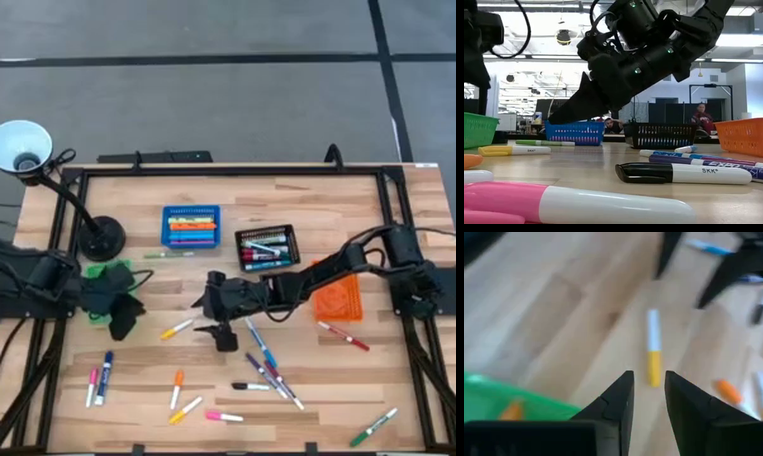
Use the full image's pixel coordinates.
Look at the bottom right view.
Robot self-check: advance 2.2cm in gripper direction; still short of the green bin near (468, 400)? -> yep
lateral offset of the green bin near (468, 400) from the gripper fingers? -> 0.136m left
